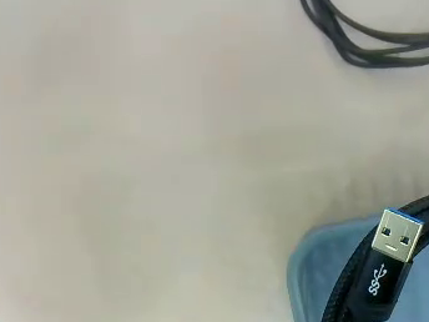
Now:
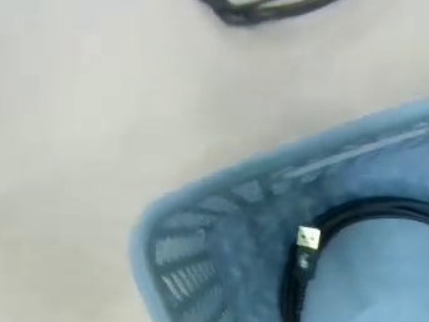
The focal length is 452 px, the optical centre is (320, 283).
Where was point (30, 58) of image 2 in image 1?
[150, 47]
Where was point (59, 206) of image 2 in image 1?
[165, 195]
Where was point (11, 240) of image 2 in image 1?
[110, 217]
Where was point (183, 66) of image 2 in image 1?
[302, 91]
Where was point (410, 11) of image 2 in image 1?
out of view
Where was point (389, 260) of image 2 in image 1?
out of view
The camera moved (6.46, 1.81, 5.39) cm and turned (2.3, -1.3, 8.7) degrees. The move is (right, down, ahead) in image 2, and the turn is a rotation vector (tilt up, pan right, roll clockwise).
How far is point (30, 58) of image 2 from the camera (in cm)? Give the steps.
Same point in image 1: (150, 47)
Lens distortion: too large to triangulate
Depth by eye ~ 25.4 cm
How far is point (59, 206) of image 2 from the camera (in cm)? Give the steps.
Same point in image 1: (165, 195)
Lens distortion: too large to triangulate
Depth by eye ~ 27.8 cm
